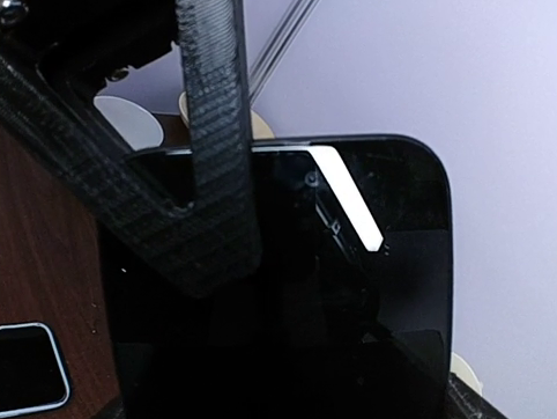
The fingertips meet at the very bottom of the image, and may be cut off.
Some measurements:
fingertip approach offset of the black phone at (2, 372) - 9.1cm
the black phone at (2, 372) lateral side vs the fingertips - left
